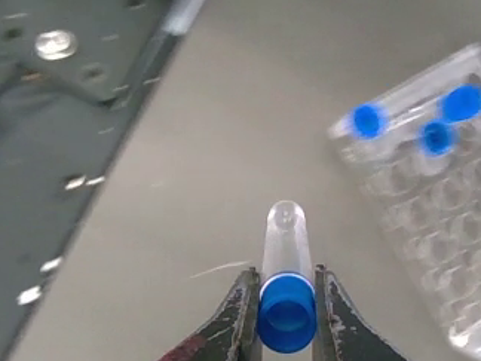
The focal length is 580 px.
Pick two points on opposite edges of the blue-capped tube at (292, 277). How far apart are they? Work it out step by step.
Physical size ≈ 1.2 cm
Edges: (262, 277), (312, 277)
Size in pixels = 312 - 262 = 50 px
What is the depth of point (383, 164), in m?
0.290
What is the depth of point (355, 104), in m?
0.303
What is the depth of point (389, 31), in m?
0.308
